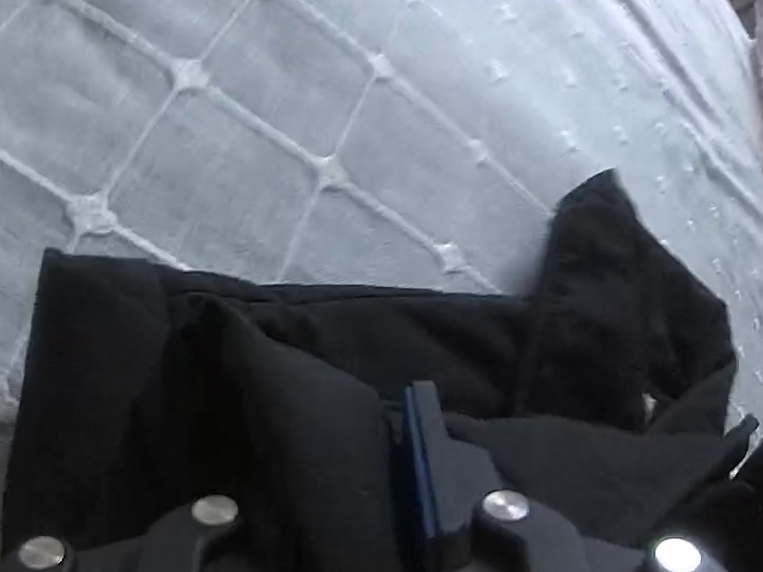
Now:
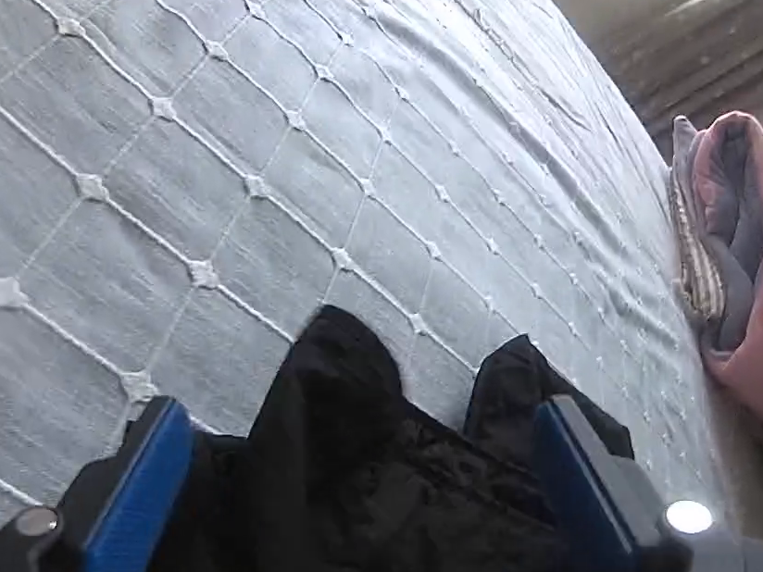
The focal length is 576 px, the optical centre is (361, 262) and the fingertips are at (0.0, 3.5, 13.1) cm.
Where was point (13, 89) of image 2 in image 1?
out of view
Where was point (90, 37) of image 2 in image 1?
out of view
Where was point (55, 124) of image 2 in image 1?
out of view
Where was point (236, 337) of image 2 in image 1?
[231, 152]
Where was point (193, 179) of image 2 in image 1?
out of view
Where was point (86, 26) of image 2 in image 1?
out of view
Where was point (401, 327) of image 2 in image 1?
[456, 153]
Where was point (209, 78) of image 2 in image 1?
out of view
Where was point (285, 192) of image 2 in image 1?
out of view
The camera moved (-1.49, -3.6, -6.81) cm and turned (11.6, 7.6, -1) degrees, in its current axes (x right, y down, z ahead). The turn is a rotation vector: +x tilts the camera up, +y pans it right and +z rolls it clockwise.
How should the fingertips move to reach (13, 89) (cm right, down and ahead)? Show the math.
Same point in image 1: out of view, so can't triangulate
Estimated depth ≈ 22.5 cm
Right of the camera ≈ -16.3 cm
Down from the camera ≈ -8.1 cm
From the fingertips = (right, down, depth) - fingertips = (-16.3, -8.1, 22.5) - (0.0, 3.5, 13.1) = (-16.3, -11.6, 9.4) cm
Between the fingers? no
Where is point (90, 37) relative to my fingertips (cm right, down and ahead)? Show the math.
Same point in image 1: out of view, so can't triangulate
Estimated depth ≈ 26.9 cm
Right of the camera ≈ -14.6 cm
Down from the camera ≈ -12.1 cm
From the fingertips = (right, down, depth) - fingertips = (-14.6, -12.1, 26.9) - (0.0, 3.5, 13.1) = (-14.6, -15.6, 13.8) cm
Between the fingers? no
